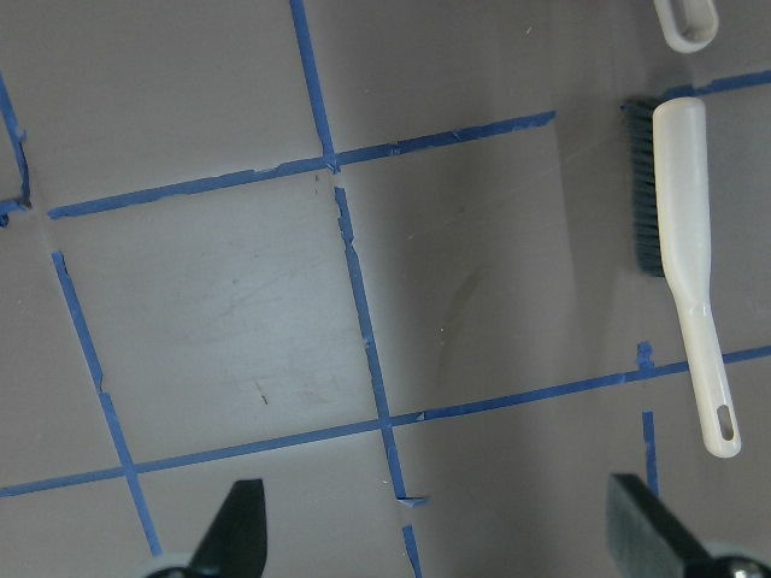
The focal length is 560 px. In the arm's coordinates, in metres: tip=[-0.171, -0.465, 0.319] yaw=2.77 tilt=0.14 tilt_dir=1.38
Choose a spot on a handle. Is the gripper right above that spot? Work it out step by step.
Handle: at (689, 36)
Spot straight below the gripper: (393, 265)
Error right in the picture ≈ 0.230 m
Error up in the picture ≈ 0.180 m
Picture right, in the arm's axes = (cos(yaw), sin(yaw)) = (cos(2.77), sin(2.77)) = (-0.932, 0.363)
Picture up, in the arm's axes = (-sin(yaw), cos(yaw)) = (-0.363, -0.932)
Move = error right × picture right + error up × picture up = 0.230 × (-0.932, 0.363) + 0.180 × (-0.363, -0.932) = (-0.280, -0.084) m
Goal = tip + move = (-0.171, -0.465) + (-0.280, -0.084) = (-0.451, -0.549) m
Length of the move = √((-0.280)² + (-0.084)²) = 0.292 m
Lined up (within 0.02 m)? 0.292 ≥ 0.02, so no
